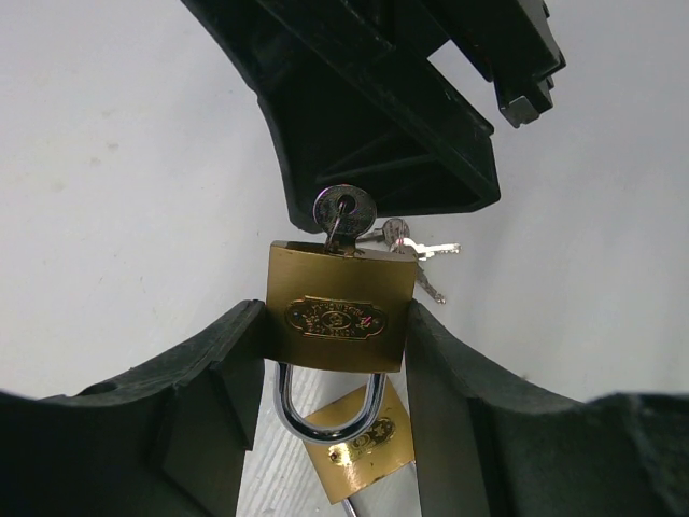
Measured in 3D, the distance from pixel x=365, y=379 to pixel x=359, y=371 is 0.5 centimetres.
The estimated depth of pixel x=46, y=296 from the camera is 27.2 centimetres.
Of pixel x=269, y=99 and pixel x=542, y=334, the more distant from the viewpoint is pixel x=542, y=334.
The depth of pixel x=359, y=371 is 8.5 centimetres.
Between pixel x=365, y=379 and pixel x=135, y=280, the nearer to the camera turns out to be pixel x=365, y=379.
Relative to the camera, pixel x=33, y=252 sits at a depth of 28.2 centimetres.
The vector from pixel x=542, y=334 to pixel x=135, y=280 has a length of 25.3 centimetres.
